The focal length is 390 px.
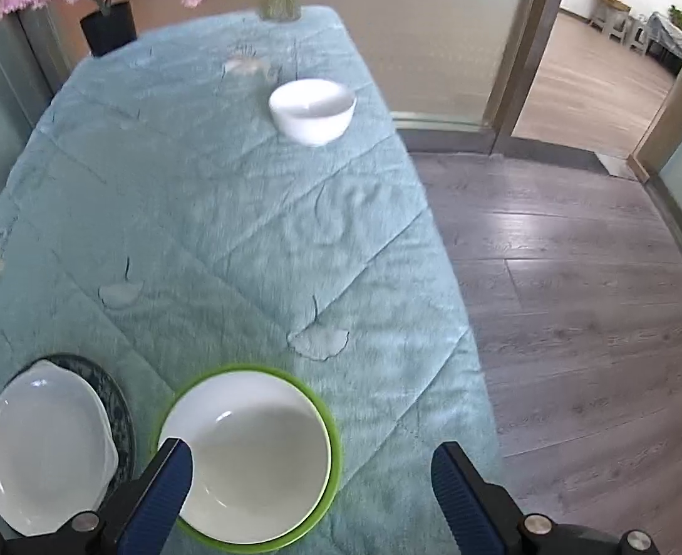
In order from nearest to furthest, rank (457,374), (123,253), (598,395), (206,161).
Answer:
(457,374) → (123,253) → (206,161) → (598,395)

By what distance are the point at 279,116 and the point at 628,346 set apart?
43.93 inches

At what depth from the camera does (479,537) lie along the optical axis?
6.9 centimetres

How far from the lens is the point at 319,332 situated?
1.056ft

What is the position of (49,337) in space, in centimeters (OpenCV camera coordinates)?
(-29.0, 4.9, 30.1)

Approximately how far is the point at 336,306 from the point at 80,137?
19.51 inches

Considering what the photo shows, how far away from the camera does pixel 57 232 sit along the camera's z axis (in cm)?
37.5

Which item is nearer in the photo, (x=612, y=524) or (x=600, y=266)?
(x=612, y=524)

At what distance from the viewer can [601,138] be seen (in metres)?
1.520

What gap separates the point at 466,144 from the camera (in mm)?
1241

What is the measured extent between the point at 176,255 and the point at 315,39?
1.799 ft

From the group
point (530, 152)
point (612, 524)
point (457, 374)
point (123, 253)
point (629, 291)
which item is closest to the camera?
point (457, 374)

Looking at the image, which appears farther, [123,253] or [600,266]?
[600,266]

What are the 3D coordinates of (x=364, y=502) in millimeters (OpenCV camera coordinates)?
(20, 163, 247)

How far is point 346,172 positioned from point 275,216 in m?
0.102

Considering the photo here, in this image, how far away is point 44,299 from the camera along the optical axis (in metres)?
0.324

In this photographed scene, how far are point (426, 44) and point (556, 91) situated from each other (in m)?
1.208

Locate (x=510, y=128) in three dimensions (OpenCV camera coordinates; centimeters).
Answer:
(59.2, -53.7, 119.3)

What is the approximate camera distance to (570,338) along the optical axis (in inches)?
35.51

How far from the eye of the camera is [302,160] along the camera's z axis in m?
0.441

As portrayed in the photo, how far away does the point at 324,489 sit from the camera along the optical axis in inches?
8.21

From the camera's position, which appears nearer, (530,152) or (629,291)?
(629,291)

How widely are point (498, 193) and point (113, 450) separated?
1230 millimetres
